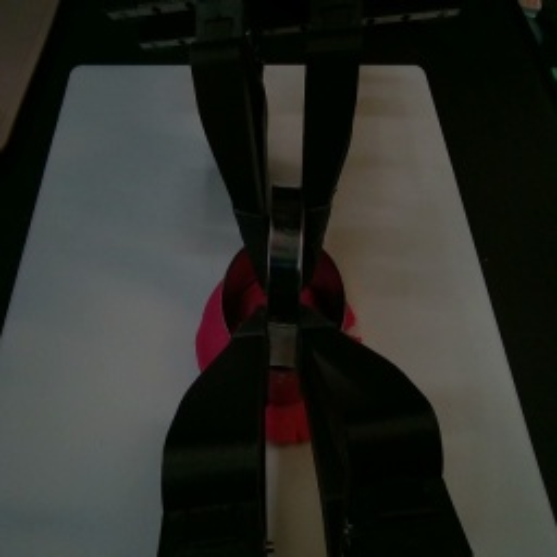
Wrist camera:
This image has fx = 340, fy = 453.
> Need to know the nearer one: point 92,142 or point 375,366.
point 375,366
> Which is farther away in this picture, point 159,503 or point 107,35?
point 107,35
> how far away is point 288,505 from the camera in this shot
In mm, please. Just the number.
139
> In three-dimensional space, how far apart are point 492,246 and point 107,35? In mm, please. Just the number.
244
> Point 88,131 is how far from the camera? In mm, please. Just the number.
184
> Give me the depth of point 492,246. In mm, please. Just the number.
182
